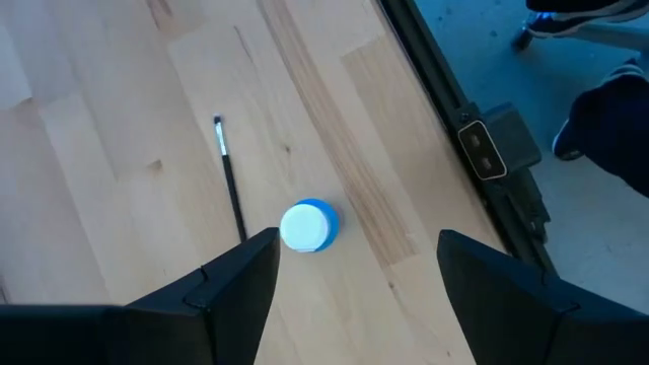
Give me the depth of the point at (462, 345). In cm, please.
26.2 centimetres
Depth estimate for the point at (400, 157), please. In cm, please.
27.7 centimetres
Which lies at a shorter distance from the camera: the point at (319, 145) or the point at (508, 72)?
the point at (319, 145)
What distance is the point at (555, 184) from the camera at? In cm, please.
101.2 centimetres
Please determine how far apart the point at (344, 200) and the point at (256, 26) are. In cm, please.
17.7 centimetres
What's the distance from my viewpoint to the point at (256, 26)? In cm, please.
29.7 centimetres
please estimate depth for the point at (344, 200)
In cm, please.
27.9 centimetres
